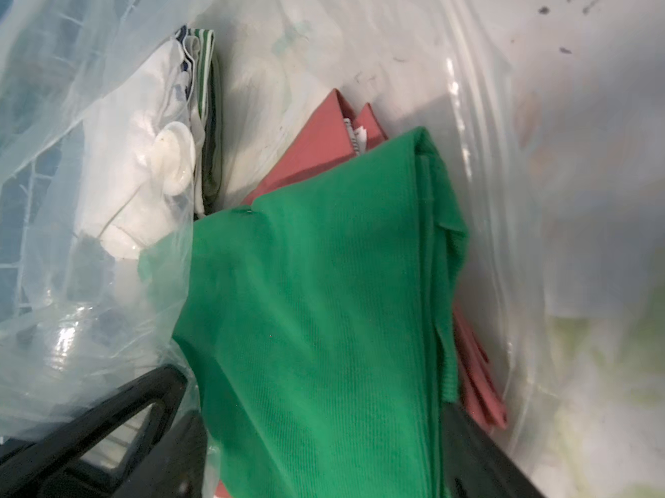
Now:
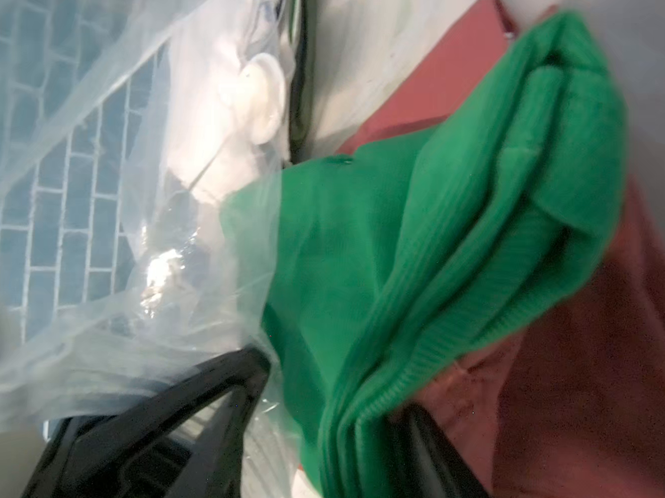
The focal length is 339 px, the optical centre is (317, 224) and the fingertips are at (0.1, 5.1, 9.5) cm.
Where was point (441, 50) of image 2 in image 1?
[309, 127]
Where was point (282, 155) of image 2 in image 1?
[195, 205]
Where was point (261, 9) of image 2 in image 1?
[173, 90]
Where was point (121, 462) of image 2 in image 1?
[40, 481]
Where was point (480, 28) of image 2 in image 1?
[330, 113]
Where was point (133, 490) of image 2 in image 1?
out of view
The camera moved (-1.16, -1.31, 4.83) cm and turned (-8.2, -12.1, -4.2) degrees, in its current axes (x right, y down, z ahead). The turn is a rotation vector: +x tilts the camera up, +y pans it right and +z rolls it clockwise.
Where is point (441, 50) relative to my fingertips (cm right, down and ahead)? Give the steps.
Same point in image 1: (309, 127)
Lens distortion: small
Without the rotation = (309, 127) rotated by (8.2, 12.1, 4.2) degrees = (393, 71)
Shift in x = 393 − 441 = -48 px
Pixels from centre = 393 − 317 = 76 px
Depth = (focal length × move right − pixels from centre × move ahead) / shift = (339 × (-1.16) − 76 × 4.83) / (-48) = (-393.24 − 367.08) / (-48) = -760.32 / (-48) = 15.8 cm
Right of the camera ≈ 5.8 cm
Down from the camera ≈ -7.6 cm
Offset = (right, down, depth) − fingertips = (5.8, -7.6, 15.8) − (0.1, 5.1, 9.5) = (5.7, -12.7, 6.3) cm
Between the fingers? no
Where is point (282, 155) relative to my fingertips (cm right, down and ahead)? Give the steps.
Same point in image 1: (195, 205)
Lens distortion: small
Without the rotation = (195, 205) rotated by (8.2, 12.1, 4.2) degrees = (273, 152)
Shift in x = 273 − 282 = -9 px, too small to triangulate
Depth ≈ 23.1 cm
Right of the camera ≈ -2.4 cm
Down from the camera ≈ -4.4 cm
Offset = (right, down, depth) − fingertips = (-2.4, -4.4, 23.1) − (0.1, 5.1, 9.5) = (-2.5, -9.5, 13.6) cm
Between the fingers? no
